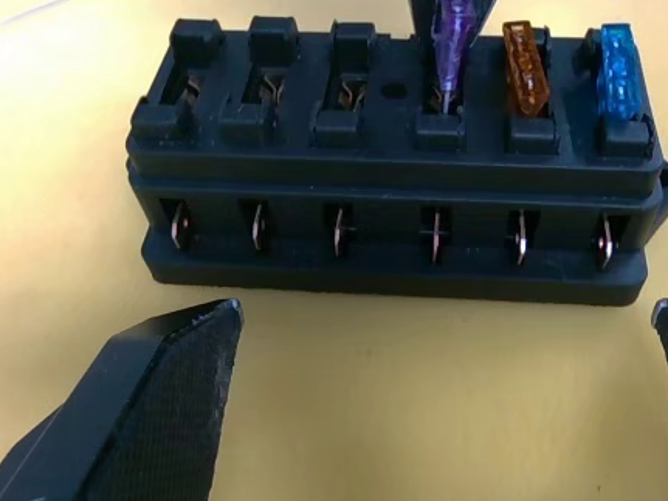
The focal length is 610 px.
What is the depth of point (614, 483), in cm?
9.6
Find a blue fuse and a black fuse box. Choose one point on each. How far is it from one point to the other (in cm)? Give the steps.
Blue fuse: at (617, 82), depth ~ 9.8 cm
Black fuse box: at (296, 163), depth ~ 10.1 cm
Gap in the image plane ~ 5.4 cm
Depth gap = 10.1 - 9.8 = 0.3 cm
Distance = sqrt(gap in the image plane**2 + depth gap**2) = sqrt(5.4**2 + 0.3**2) = 5.4 cm
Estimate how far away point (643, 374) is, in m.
0.106
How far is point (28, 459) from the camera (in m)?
0.059
